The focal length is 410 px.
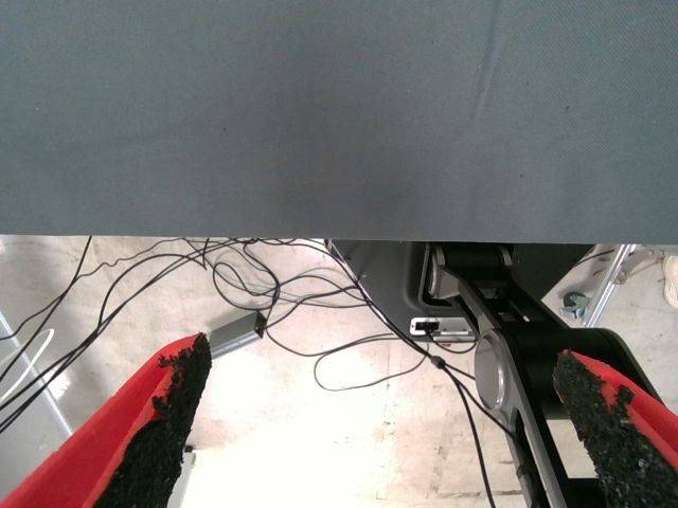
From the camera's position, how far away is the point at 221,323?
145.1 centimetres

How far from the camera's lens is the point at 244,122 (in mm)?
203

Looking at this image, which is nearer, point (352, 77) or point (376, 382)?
point (352, 77)

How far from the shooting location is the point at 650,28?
18.6 cm

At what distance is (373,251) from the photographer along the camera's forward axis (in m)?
0.922

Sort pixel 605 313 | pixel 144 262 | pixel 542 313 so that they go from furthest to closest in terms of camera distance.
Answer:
pixel 605 313 > pixel 144 262 > pixel 542 313

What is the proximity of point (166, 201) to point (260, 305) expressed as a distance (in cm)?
120.9

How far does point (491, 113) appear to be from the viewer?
0.205m

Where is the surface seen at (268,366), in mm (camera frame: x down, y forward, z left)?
(417, 1582, 299)

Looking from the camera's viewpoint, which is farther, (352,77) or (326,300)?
(326,300)

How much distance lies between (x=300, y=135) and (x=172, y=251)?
1178 mm

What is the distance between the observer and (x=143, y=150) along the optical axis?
8.23 inches

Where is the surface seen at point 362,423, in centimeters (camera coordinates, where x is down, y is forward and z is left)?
(72.4, 179.6, -7.2)

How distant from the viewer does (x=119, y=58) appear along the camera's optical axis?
0.607 ft

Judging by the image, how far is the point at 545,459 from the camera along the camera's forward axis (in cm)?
43.1

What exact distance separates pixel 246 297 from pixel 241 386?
474mm

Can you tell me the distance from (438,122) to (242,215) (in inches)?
4.58

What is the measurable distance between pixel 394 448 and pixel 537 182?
1916mm

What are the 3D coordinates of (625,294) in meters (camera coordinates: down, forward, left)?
(0.124, 1.395, -0.956)

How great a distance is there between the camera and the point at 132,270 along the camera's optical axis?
1306mm

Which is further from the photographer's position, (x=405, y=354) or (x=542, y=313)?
(x=405, y=354)

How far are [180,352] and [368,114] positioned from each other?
0.156m

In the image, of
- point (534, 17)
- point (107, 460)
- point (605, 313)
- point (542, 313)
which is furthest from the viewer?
point (605, 313)
